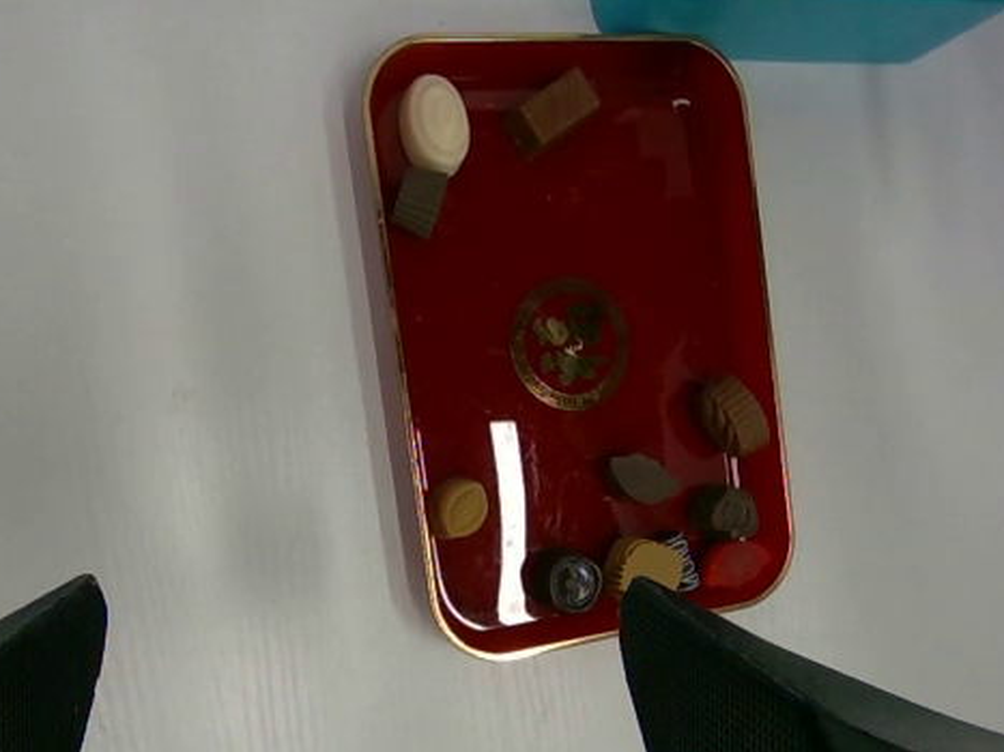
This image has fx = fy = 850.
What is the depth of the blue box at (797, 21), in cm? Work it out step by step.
Actual span ≈ 17.3 cm
Edge pixels: (596, 21), (983, 21)
Span in pixels = 983 − 596 = 387 px
Distance = focal length × actual span / span in pixels = 850 × 17.3 / 387 = 38.0 cm
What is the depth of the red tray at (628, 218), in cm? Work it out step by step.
Actual span ≈ 23.6 cm
Edge pixels: (546, 38), (615, 630)
Span in pixels = √((615 − 546)² + (630 − 38)²) = 596 px
Distance = focal length × actual span / span in pixels = 850 × 23.6 / 596 = 33.7 cm
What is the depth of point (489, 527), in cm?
34.2
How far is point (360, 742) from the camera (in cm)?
33.1
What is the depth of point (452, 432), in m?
0.338
